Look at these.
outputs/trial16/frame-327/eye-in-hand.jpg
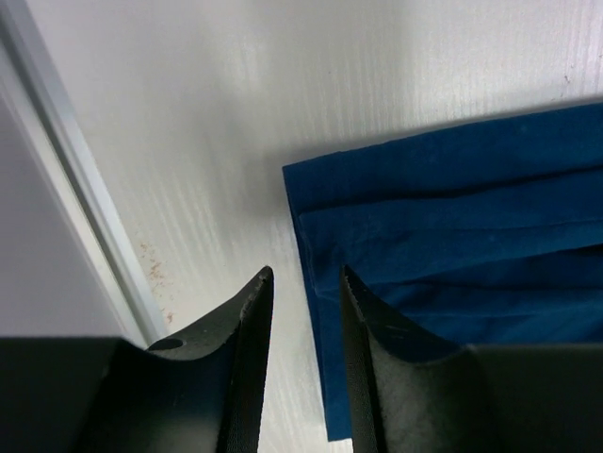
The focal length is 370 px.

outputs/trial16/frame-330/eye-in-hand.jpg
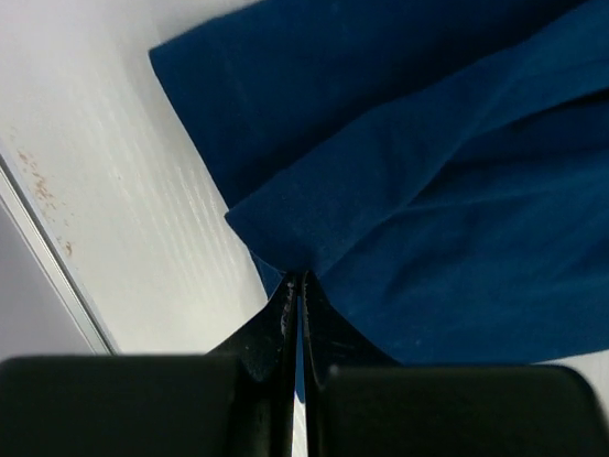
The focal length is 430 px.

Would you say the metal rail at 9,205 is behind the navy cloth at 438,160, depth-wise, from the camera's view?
yes
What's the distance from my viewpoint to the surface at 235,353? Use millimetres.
79 millimeters, roughly.
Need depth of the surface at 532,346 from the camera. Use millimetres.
The camera is 205 millimeters from the surface at 532,346.
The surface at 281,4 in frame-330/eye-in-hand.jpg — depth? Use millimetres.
About 143 millimeters.
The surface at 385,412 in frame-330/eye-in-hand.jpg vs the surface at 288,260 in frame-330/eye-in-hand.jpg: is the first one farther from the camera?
no
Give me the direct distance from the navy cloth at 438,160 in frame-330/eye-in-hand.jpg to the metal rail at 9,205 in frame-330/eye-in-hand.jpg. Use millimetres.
Estimated: 233 millimeters.
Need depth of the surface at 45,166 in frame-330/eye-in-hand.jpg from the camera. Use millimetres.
Approximately 179 millimeters.
